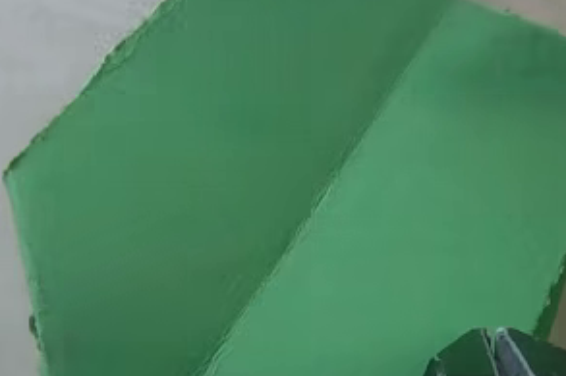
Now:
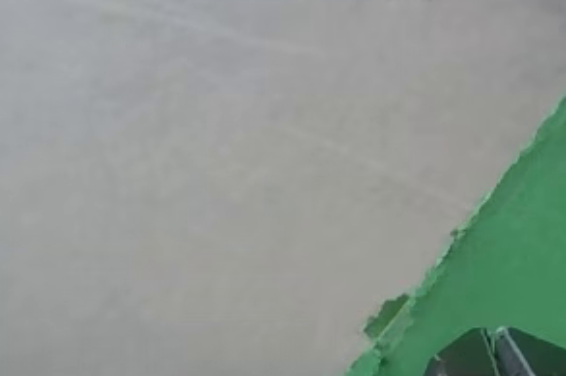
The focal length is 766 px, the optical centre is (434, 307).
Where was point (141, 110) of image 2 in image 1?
hidden
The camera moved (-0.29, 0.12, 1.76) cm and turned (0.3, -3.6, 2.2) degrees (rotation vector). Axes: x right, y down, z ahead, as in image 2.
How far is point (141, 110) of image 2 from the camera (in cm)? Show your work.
Same point in image 1: hidden, so can't triangulate
Depth by eye ≈ 12.8 cm
